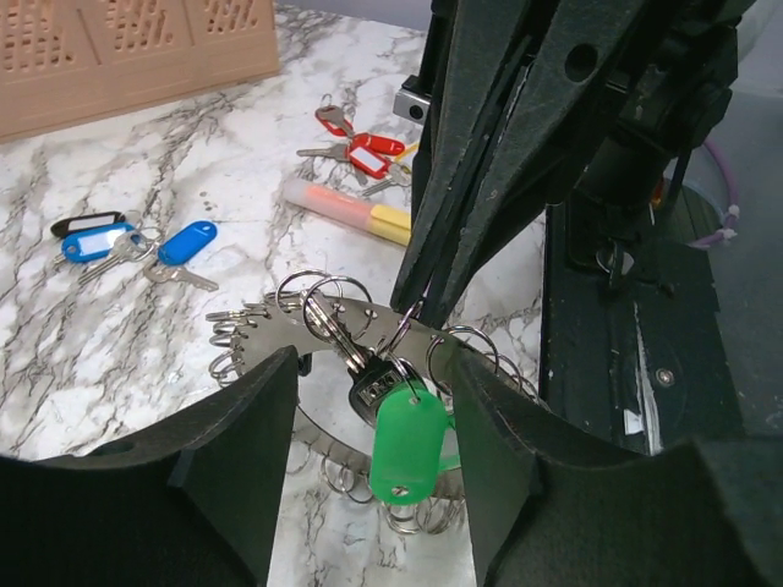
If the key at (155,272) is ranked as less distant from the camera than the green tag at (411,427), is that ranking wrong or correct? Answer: wrong
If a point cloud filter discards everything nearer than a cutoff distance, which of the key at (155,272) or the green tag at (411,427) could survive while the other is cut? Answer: the key
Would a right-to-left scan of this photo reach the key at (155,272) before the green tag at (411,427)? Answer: no
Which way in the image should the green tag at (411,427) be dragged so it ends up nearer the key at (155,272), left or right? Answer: left
